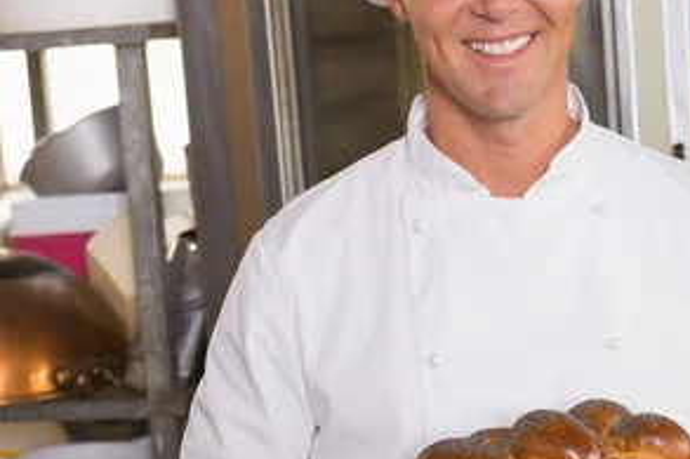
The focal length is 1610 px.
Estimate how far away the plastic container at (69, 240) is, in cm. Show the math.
Edge pixels: (11, 209), (122, 208)
Physical size ≈ 16.7 cm
Size in the image = √((122 − 11)² + (209 − 208)²) = 111 px
Distance from the camera = focal length × physical size ÷ size in the image = 1610 × 16.7 ÷ 111 = 242.2 cm
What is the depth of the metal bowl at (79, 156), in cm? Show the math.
Edge pixels: (20, 173), (125, 173)
Physical size ≈ 15.5 cm
Size in the image = 125 − 20 = 105 px
Distance from the camera = focal length × physical size ÷ size in the image = 1610 × 15.5 ÷ 105 = 237.7 cm
